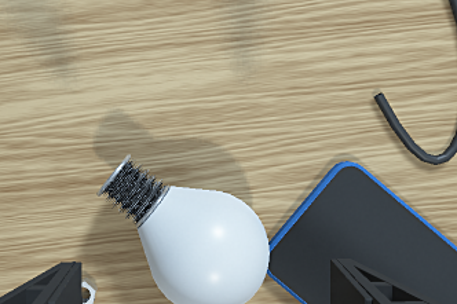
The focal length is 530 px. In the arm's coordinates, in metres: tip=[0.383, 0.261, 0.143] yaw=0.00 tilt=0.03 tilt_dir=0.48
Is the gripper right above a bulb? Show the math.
Bulb: pixel (193, 241)
Spot straight below the gripper: (197, 236)
Offset right in the picture ≈ -0.002 m
Offset up in the picture ≈ -0.002 m
Picture right, in the arm's axes = (cos(yaw), sin(yaw)) = (cos(0.00), sin(0.00)) = (1.000, 0.000)
Picture up, in the arm's axes = (-sin(yaw), cos(yaw)) = (0.000, 1.000)
Move = offset right * picture right + offset up * picture up = -0.002 * (1.000, 0.000) + (-0.002) * (0.000, 1.000) = (-0.002, -0.002) m
Goal = tip + move = (0.383, 0.261) + (-0.002, -0.002) = (0.381, 0.259) m
Distance to move = sqrt((-0.002)^2 + (-0.002)^2) = 0.003 m
Lined up (within 0.02 m)? 0.003 < 0.02, so yes
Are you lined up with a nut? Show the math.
Nut: pixel (92, 292)
Spot straight below the gripper: (197, 236)
Offset right in the picture ≈ -0.054 m
Offset up in the picture ≈ -0.040 m
Picture right, in the arm's axes = (cos(yaw), sin(yaw)) = (cos(0.00), sin(0.00)) = (1.000, 0.000)
Picture up, in the arm's axes = (-sin(yaw), cos(yaw)) = (0.000, 1.000)
Move = offset right * picture right + offset up * picture up = -0.054 * (1.000, 0.000) + (-0.040) * (0.000, 1.000) = (-0.054, -0.040) m
Goal = tip + move = (0.383, 0.261) + (-0.054, -0.040) = (0.329, 0.221) m
Distance to move = sqrt((-0.054)^2 + (-0.040)^2) = 0.067 m
Lined up (within 0.02 m)? 0.067 >= 0.02, so no
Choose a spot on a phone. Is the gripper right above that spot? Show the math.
Phone: pixel (392, 249)
Spot straight below the gripper: (197, 236)
Offset right in the picture ≈ 0.105 m
Offset up in the picture ≈ -0.020 m
Picture right, in the arm's axes = (cos(yaw), sin(yaw)) = (cos(0.00), sin(0.00)) = (1.000, 0.000)
Picture up, in the arm's axes = (-sin(yaw), cos(yaw)) = (0.000, 1.000)
Move = offset right * picture right + offset up * picture up = 0.105 * (1.000, 0.000) + (-0.020) * (0.000, 1.000) = (0.105, -0.020) m
Goal = tip + move = (0.383, 0.261) + (0.105, -0.020) = (0.488, 0.241) m
Distance to move = sqrt(0.105^2 + (-0.020)^2) = 0.107 m
Lined up (within 0.02 m)? 0.107 >= 0.02, so no
